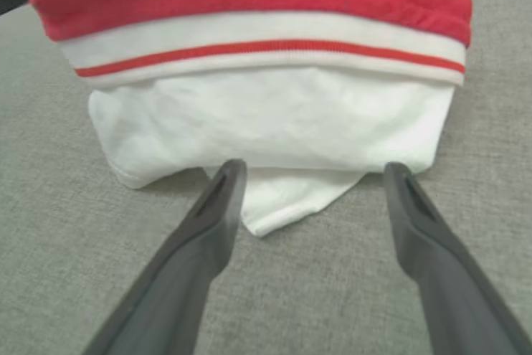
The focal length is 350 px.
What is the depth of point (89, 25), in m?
0.12
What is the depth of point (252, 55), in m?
0.12
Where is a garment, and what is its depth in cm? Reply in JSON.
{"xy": [262, 40], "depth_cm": 11.6}
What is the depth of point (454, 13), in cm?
13.0
